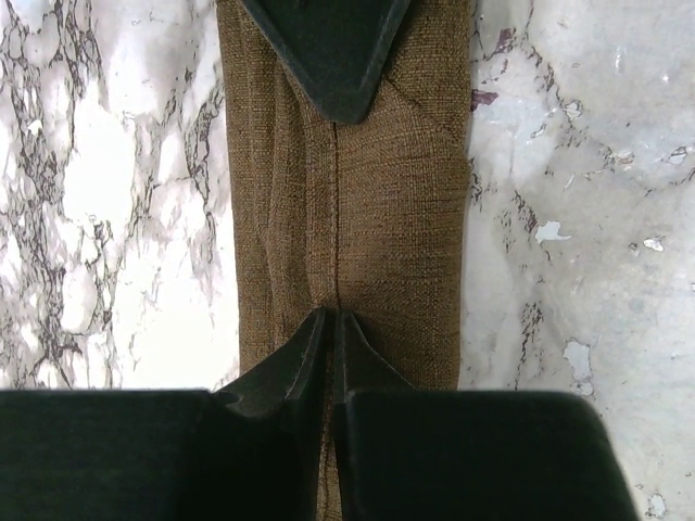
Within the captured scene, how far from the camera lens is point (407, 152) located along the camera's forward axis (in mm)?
126

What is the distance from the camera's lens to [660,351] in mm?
126

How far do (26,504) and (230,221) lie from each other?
5.77 inches

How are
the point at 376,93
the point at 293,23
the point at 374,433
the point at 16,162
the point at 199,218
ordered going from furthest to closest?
the point at 16,162
the point at 199,218
the point at 376,93
the point at 293,23
the point at 374,433

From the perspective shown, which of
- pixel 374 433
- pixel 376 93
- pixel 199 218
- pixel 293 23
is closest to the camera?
pixel 374 433

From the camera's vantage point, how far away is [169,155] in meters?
0.172

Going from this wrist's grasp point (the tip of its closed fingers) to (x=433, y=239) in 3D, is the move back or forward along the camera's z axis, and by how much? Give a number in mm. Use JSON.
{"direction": "back", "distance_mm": 19}

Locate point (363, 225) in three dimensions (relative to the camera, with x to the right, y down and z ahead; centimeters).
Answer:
(0.4, -1.3, 13.5)

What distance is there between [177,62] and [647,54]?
155 millimetres

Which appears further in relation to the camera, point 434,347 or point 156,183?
point 156,183

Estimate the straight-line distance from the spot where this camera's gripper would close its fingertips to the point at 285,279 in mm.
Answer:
22

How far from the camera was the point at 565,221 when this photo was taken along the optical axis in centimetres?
12.7

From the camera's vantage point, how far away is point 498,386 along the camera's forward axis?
0.477ft

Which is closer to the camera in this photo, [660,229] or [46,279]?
[660,229]

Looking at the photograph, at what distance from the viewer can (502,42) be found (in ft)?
0.404

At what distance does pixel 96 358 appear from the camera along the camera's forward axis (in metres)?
0.214

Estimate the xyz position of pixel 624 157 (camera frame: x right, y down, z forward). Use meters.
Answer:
(0.077, -0.030, 0.119)

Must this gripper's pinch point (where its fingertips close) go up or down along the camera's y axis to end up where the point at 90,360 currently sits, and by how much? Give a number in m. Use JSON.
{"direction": "down", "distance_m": 0.030}

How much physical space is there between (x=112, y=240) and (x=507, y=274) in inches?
6.68

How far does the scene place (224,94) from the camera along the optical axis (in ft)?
0.517

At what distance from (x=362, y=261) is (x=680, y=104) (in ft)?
0.318

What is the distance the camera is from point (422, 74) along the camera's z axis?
0.404 ft

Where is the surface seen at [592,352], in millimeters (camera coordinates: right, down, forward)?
(76, 27, 132)

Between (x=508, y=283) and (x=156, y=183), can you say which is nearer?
(x=508, y=283)

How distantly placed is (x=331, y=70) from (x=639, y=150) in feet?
0.287

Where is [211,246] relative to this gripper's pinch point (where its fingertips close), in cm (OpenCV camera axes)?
(-5.1, -2.7, 2.5)
